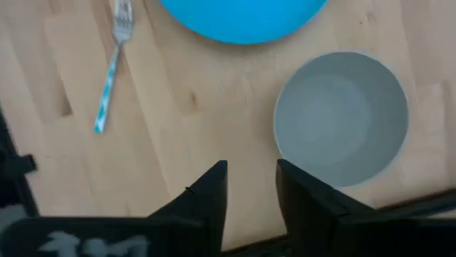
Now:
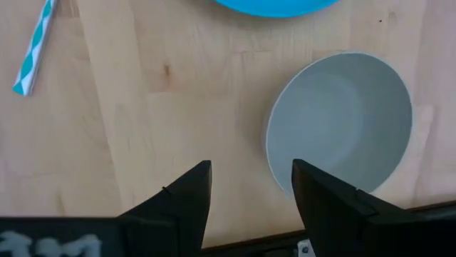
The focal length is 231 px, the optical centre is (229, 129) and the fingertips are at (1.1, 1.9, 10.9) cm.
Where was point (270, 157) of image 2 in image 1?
[283, 153]
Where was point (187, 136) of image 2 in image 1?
[215, 145]
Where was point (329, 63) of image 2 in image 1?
[316, 65]
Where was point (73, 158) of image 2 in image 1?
[135, 175]
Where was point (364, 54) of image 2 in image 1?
[345, 52]
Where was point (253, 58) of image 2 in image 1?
[257, 76]
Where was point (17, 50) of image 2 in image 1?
[93, 104]
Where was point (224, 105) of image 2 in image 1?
[240, 115]
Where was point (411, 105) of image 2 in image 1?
[403, 91]
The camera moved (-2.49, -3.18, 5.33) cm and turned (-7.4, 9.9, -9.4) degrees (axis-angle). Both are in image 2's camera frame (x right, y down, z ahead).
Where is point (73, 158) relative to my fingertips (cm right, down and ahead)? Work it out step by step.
Same point in image 1: (135, 175)
Lens distortion: small
Without the rotation = (135, 175) rotated by (7.4, -9.9, 9.4) degrees = (82, 127)
Parallax in y = 127 - 158 = -31 px
Pixels from centre = 127 - 129 = -2 px
Depth = (focal length · move down - pixels from centre · move ahead) / parallax = (231 · (-3.18) - (-2) · 5.33) / (-31) = (-734.58 - (-10.66)) / (-31) = -723.92 / (-31) = 23.4 cm
Right of the camera ≈ -16.1 cm
Down from the camera ≈ 3.0 cm
From the fingertips = (right, down, depth) - fingertips = (-16.1, 3.0, 23.4) - (1.1, 1.9, 10.9) = (-17.2, 1.1, 12.5) cm
Would the fingertips close on that exact spot? no
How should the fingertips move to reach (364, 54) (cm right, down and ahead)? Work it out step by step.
Same point in image 1: (345, 52)
Lens distortion: small
Without the rotation = (345, 52) rotated by (7.4, -9.9, 9.4) degrees = (315, 41)
Parallax in x = 315 - 364 = -49 px
Pixels from centre = 315 - 229 = 86 px
Depth = (focal length · move right - pixels from centre · move ahead) / parallax = (231 · (-2.49) - 86 · 5.33) / (-49) = (-575.19 - 458.38) / (-49) = -1033.57 / (-49) = 21.1 cm
Right of the camera ≈ 12.6 cm
Down from the camera ≈ -6.9 cm
From the fingertips = (right, down, depth) - fingertips = (12.6, -6.9, 21.1) - (1.1, 1.9, 10.9) = (11.5, -8.8, 10.2) cm
Would the fingertips close on that exact spot? no
